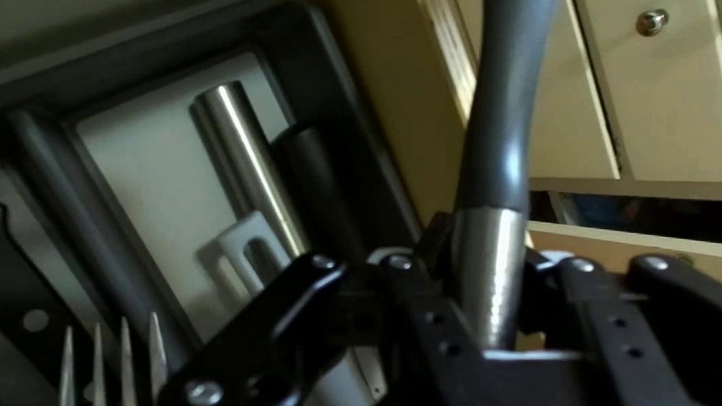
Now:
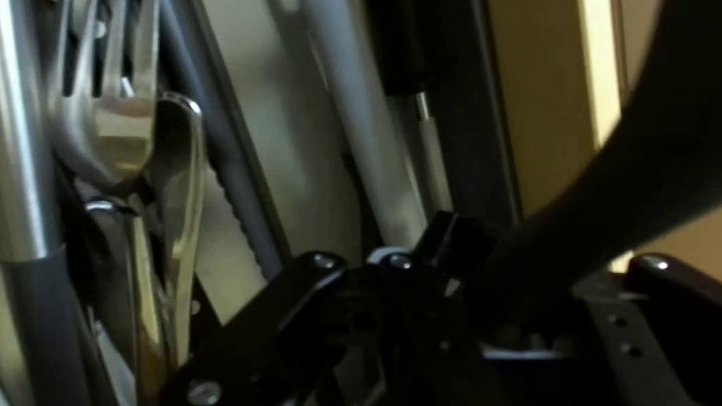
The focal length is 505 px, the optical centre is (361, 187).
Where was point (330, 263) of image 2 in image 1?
on the gripper
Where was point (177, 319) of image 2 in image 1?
out of view
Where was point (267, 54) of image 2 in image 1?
hidden
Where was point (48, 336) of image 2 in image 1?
out of view
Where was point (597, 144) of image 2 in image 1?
hidden
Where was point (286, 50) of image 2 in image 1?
hidden
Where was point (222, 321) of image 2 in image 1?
out of view
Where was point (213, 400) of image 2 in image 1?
on the gripper
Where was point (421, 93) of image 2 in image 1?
hidden
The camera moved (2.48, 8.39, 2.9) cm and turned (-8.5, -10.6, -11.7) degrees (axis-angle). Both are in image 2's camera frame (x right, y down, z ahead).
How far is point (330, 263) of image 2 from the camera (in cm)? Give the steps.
Same point in image 1: it moves with the camera, so can't triangulate
Depth ≈ 12.2 cm
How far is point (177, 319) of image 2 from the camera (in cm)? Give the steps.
Same point in image 1: out of view, so can't triangulate
Depth ≈ 20.2 cm
